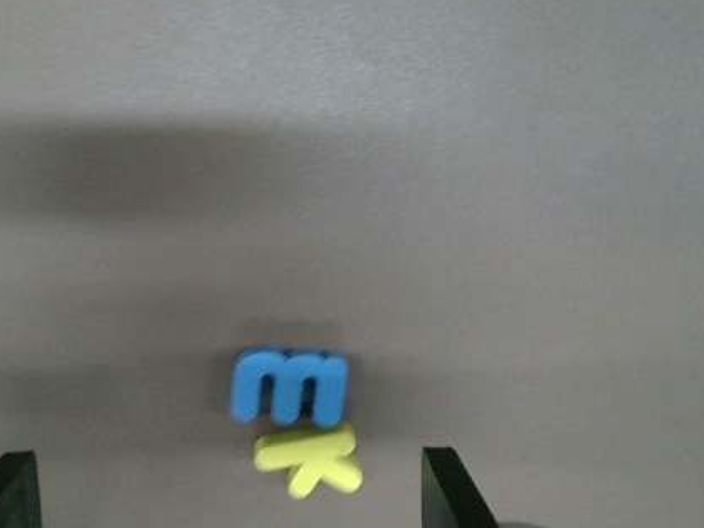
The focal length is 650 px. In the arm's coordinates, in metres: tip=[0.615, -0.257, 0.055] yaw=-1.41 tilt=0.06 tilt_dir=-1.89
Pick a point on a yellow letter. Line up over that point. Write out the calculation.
Yellow letter: at (308, 458)
Spot straight below the gripper: (232, 384)
Gap right in the picture: about 0.025 m
Gap up in the picture: about -0.026 m
Picture right, in the arm's axes = (cos(yaw), sin(yaw)) = (cos(-1.41), sin(-1.41)) = (0.160, -0.987)
Picture up, in the arm's axes = (-sin(yaw), cos(yaw)) = (0.987, 0.160)
Move = gap right * picture right + gap up * picture up = 0.025 * (0.160, -0.987) + (-0.026) * (0.987, 0.160) = (-0.022, -0.029) m
Goal = tip + move = (0.615, -0.257) + (-0.022, -0.029) = (0.593, -0.286) m
Distance to move = sqrt((-0.022)^2 + (-0.029)^2) = 0.036 m
Lined up before the move (within 0.02 m)? 0.036 >= 0.02, so no
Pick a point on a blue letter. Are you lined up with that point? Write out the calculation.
Blue letter: at (288, 389)
Spot straight below the gripper: (232, 384)
Gap right in the picture: about 0.018 m
Gap up in the picture: about -0.002 m
Picture right, in the arm's axes = (cos(yaw), sin(yaw)) = (cos(-1.41), sin(-1.41)) = (0.160, -0.987)
Picture up, in the arm's axes = (-sin(yaw), cos(yaw)) = (0.987, 0.160)
Move = gap right * picture right + gap up * picture up = 0.018 * (0.160, -0.987) + (-0.002) * (0.987, 0.160) = (0.001, -0.018) m
Goal = tip + move = (0.615, -0.257) + (0.001, -0.018) = (0.616, -0.275) m
Distance to move = sqrt(0.001^2 + (-0.018)^2) = 0.018 m
Lined up (within 0.02 m)? 0.018 < 0.02, so yes
